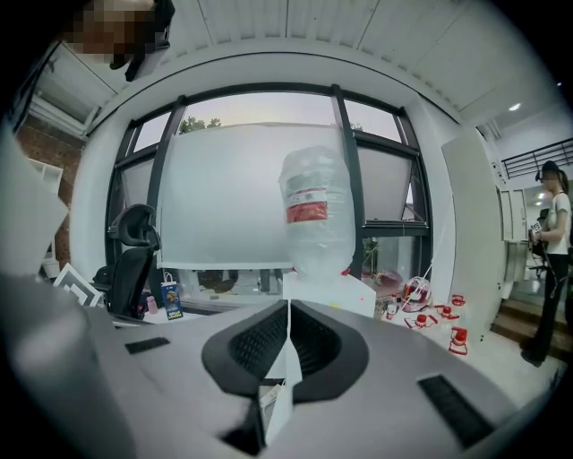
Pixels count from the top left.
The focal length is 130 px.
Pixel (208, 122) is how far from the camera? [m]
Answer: 1.017
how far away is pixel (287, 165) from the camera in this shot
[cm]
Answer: 46.0
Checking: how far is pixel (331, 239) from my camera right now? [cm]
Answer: 39.8
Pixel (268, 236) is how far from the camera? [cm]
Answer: 100.2
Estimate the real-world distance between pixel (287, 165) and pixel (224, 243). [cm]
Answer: 79.5
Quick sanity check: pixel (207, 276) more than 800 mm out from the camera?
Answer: yes
